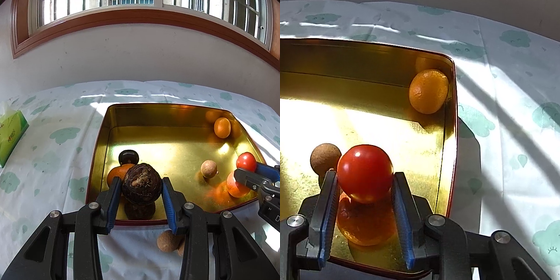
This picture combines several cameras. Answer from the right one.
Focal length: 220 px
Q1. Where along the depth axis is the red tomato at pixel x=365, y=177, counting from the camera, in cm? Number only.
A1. 10.3

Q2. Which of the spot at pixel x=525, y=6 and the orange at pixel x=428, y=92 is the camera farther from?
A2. spot at pixel x=525, y=6

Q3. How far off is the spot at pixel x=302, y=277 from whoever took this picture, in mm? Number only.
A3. 114

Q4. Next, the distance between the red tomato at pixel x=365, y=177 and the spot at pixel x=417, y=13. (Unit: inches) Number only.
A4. 13.3

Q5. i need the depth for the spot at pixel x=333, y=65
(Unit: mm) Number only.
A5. 212

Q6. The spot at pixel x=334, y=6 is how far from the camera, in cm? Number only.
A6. 34.4

